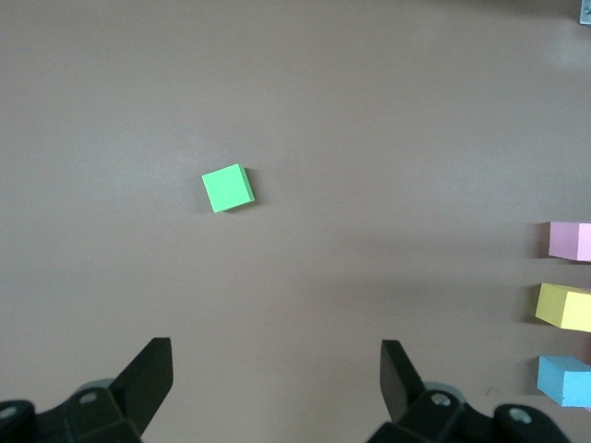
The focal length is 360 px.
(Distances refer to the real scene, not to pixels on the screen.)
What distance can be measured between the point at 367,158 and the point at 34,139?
0.566 meters

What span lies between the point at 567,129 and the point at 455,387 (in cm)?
49.5

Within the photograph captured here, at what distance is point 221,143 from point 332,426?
1.774 feet

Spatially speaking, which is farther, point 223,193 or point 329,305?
point 329,305

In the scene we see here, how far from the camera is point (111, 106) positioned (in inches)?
23.63

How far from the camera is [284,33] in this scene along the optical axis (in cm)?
59.7

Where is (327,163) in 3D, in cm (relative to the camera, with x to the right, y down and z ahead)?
(4.9, -10.5, 61.3)

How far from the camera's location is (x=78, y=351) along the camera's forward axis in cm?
62.6

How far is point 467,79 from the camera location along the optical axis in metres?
0.607

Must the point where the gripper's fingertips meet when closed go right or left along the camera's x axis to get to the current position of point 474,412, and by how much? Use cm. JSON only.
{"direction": "right", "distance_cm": 6.4}

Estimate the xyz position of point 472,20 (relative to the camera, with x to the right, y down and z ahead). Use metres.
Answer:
(0.295, -0.347, 0.601)

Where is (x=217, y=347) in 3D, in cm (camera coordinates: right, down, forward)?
(-14.3, 21.6, 63.1)

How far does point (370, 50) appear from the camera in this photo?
0.601 m

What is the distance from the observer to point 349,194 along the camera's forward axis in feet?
2.023

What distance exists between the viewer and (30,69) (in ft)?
1.948

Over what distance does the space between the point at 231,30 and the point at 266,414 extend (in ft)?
2.200

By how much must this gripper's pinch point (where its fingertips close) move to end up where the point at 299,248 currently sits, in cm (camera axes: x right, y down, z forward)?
(1.2, -2.2, 45.7)

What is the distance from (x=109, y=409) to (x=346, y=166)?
21.72 inches

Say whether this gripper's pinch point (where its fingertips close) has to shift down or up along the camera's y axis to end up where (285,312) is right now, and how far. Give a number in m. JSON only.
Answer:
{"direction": "down", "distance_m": 0.090}

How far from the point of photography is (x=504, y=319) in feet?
2.088

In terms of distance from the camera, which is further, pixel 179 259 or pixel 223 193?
pixel 179 259

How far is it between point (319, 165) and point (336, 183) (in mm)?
42

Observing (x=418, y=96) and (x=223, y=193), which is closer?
(x=223, y=193)

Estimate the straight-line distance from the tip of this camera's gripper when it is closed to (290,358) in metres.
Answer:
0.501

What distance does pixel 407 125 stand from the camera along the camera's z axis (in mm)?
611
